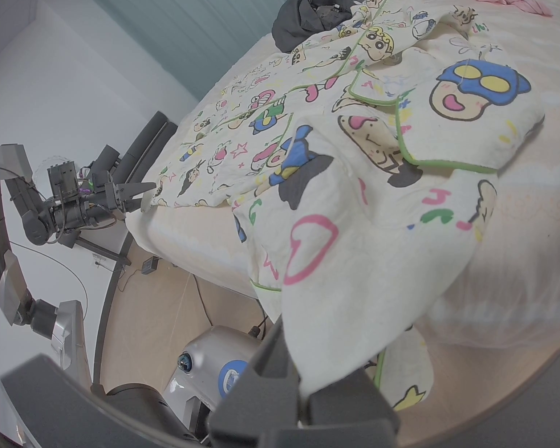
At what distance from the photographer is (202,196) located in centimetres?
22.1

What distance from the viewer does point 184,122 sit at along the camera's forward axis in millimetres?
638

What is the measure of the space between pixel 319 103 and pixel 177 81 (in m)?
2.595

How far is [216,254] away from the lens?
180 mm

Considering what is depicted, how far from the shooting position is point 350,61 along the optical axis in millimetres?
142

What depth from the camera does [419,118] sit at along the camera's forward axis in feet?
0.243

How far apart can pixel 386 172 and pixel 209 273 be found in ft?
0.678

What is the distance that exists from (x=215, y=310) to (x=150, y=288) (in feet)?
2.512

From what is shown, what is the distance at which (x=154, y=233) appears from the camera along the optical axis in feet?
1.037

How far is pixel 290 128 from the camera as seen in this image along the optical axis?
17.0cm

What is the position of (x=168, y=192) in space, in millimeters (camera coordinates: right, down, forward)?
(-199, -52, 307)

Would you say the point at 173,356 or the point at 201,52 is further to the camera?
the point at 201,52

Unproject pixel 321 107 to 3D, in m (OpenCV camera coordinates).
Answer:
(0.037, -0.106, 0.149)

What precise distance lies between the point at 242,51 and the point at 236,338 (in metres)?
2.093

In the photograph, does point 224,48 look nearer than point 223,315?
No

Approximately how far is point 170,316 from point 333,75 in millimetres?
1176

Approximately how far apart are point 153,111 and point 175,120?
0.283 metres

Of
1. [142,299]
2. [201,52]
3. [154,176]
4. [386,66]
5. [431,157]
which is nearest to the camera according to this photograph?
[431,157]

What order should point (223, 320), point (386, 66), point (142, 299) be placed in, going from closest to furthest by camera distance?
1. point (386, 66)
2. point (223, 320)
3. point (142, 299)

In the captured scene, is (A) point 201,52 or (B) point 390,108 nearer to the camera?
(B) point 390,108

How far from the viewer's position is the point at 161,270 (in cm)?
115.0

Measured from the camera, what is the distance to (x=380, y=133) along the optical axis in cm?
10.4

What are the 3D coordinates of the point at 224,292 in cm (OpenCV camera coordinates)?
(-23.1, 28.4, 75.3)
